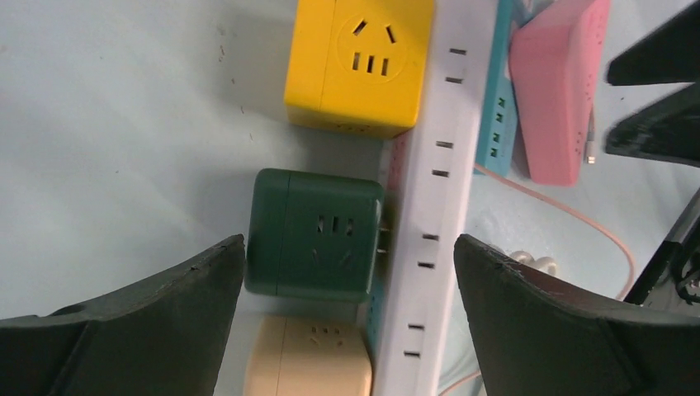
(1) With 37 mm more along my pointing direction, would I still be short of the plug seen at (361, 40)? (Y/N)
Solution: Y
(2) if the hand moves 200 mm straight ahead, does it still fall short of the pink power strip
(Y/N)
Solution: N
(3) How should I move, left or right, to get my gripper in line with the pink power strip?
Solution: right
